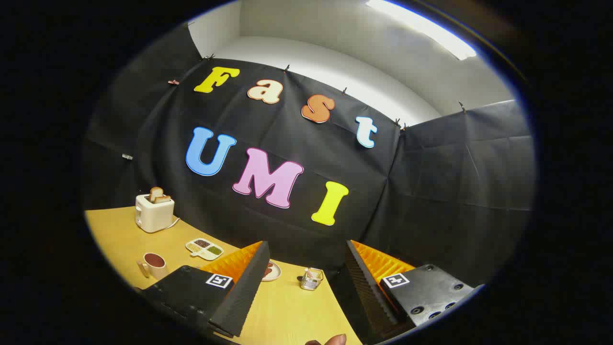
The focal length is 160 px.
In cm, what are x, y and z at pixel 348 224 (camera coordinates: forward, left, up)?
(95.4, -24.5, -34.3)

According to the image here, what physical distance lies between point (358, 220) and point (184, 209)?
1.13m

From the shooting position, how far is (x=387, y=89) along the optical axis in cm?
124.9

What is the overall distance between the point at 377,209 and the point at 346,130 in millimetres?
655

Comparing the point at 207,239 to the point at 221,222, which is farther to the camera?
the point at 221,222

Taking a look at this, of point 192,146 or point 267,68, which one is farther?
point 267,68

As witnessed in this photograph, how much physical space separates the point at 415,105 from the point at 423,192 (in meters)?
1.37

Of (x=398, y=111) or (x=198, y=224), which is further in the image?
(x=398, y=111)

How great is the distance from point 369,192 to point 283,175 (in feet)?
1.91

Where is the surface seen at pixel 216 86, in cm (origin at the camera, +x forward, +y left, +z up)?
(78.3, 68.0, 76.2)

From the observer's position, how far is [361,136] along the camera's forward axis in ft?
3.37

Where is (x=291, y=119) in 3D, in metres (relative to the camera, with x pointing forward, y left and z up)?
(0.910, 0.119, 0.422)

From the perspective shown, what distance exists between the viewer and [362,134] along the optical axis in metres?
1.03

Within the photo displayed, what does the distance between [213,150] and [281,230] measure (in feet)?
2.19

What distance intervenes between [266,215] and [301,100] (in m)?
0.86

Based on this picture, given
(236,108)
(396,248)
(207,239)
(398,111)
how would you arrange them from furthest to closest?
(398,111) > (236,108) > (396,248) > (207,239)

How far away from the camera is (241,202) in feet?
2.65

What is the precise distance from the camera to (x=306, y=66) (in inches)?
40.60

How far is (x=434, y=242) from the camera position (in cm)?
53.2

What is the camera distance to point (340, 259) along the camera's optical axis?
0.93 meters

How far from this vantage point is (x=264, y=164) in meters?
0.85

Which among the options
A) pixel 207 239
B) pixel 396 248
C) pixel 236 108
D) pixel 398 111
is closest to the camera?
pixel 207 239

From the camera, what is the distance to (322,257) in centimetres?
90.1
